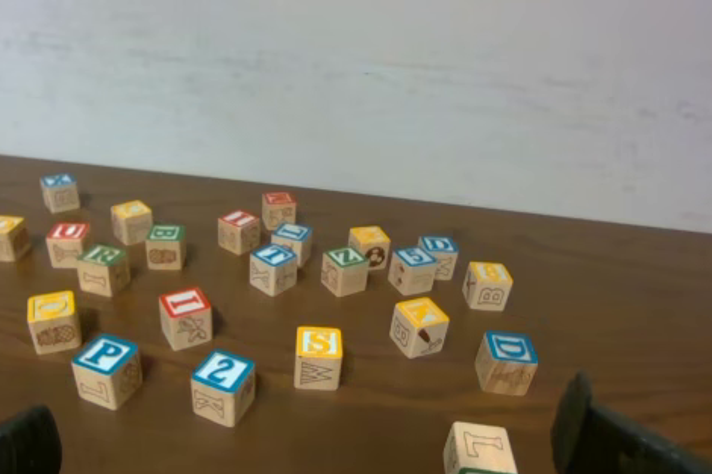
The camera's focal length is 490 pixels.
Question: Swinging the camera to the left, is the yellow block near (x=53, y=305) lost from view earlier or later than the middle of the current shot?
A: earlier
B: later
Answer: B

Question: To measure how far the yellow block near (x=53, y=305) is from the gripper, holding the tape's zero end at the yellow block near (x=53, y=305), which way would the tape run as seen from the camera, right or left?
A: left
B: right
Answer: B

